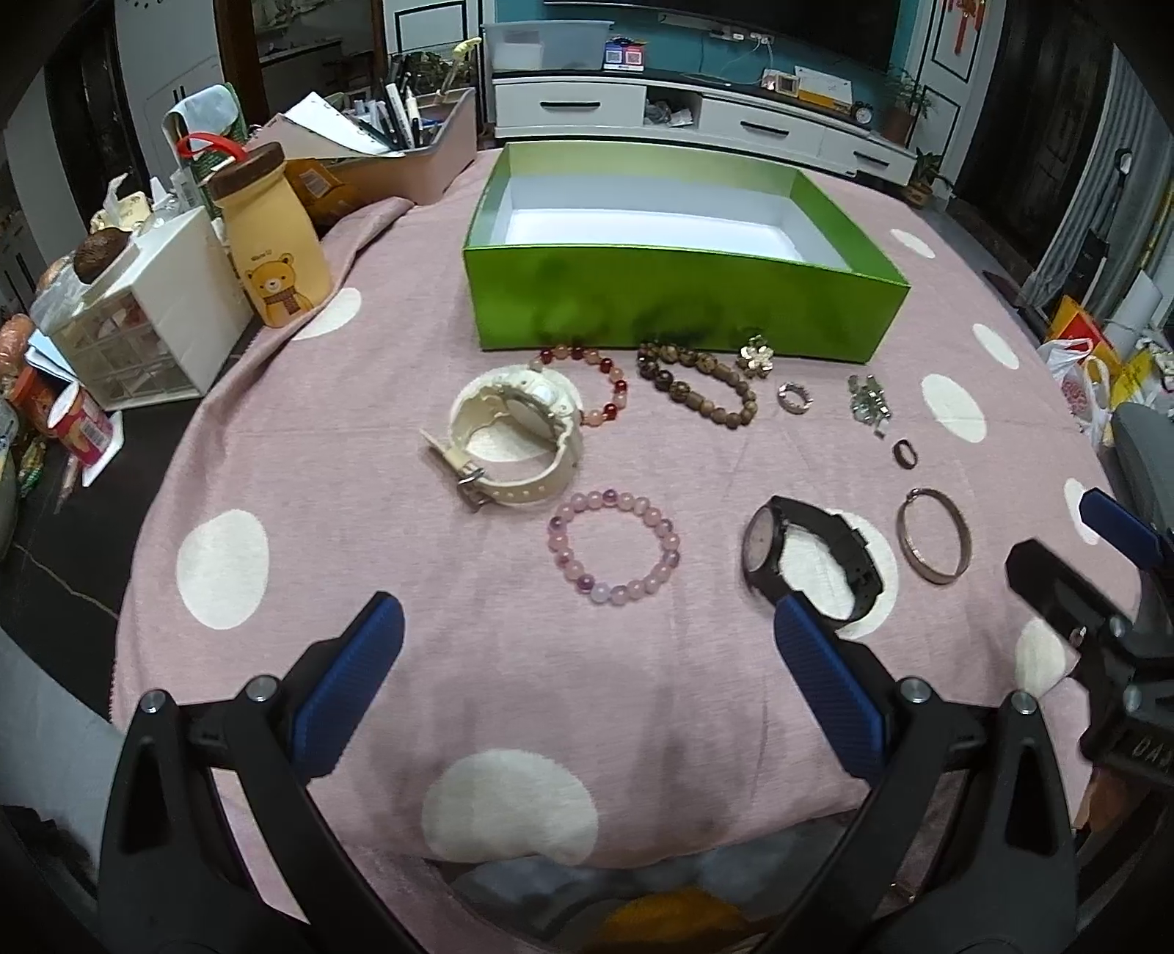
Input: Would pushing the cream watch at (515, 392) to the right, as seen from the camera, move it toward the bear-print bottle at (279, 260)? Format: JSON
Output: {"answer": "no"}
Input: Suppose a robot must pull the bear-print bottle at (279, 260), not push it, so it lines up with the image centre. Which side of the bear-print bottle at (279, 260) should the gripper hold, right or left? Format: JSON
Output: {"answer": "right"}
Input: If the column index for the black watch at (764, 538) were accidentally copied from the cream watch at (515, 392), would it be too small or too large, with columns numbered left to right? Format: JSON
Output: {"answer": "too small"}
